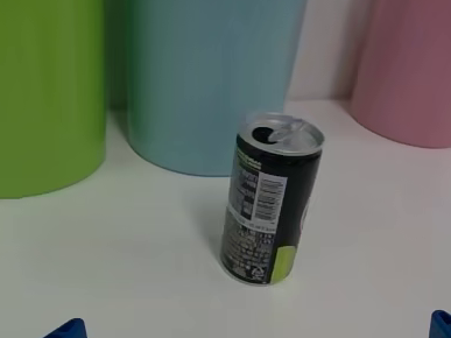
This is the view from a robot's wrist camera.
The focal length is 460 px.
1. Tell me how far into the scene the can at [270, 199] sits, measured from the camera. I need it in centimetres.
Roughly 27.1 centimetres
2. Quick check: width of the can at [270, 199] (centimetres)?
Roughly 5.0 centimetres
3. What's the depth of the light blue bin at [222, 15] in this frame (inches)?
Roughly 13.2 inches
